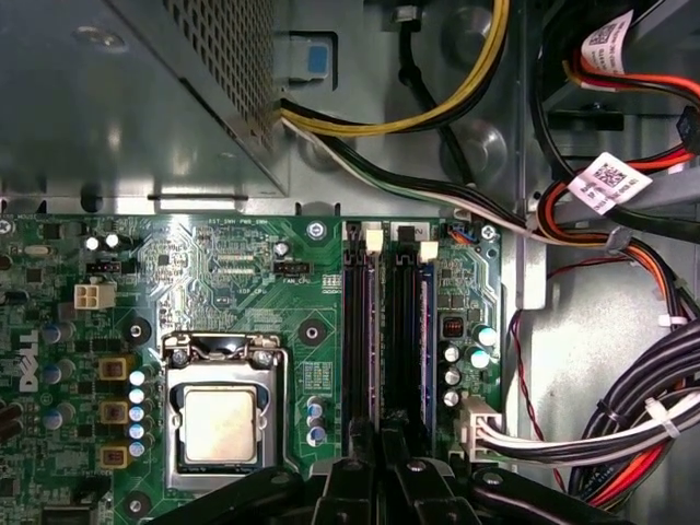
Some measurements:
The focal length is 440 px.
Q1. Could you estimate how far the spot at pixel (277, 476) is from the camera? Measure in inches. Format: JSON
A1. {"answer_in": 4.1}

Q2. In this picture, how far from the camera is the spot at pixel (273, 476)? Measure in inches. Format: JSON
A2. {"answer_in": 4.1}

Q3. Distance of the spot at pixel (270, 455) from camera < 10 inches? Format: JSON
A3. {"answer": true}

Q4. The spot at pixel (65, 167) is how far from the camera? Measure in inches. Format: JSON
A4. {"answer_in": 5.4}

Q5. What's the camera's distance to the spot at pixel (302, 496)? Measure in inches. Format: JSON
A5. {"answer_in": 4.1}

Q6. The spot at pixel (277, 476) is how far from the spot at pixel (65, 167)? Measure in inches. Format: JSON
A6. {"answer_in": 4.5}

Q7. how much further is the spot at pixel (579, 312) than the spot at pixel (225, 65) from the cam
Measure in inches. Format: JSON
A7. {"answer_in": 4.2}

